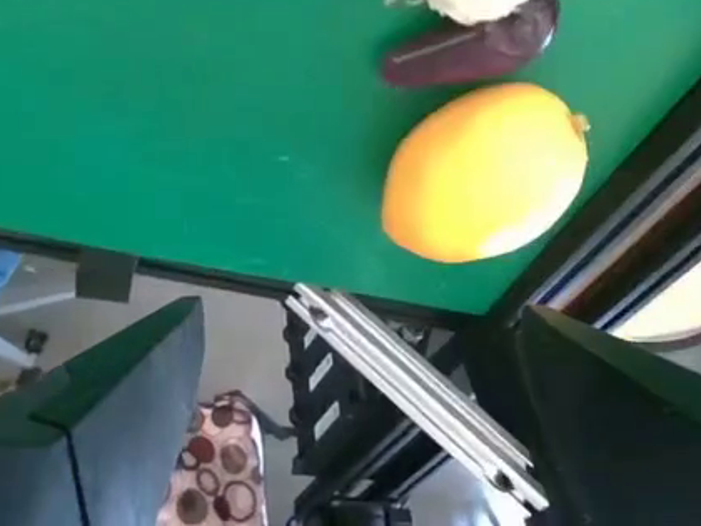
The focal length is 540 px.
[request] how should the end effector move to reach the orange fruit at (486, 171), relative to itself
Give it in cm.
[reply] 4.5 cm right / 1.0 cm up / 7.8 cm forward.
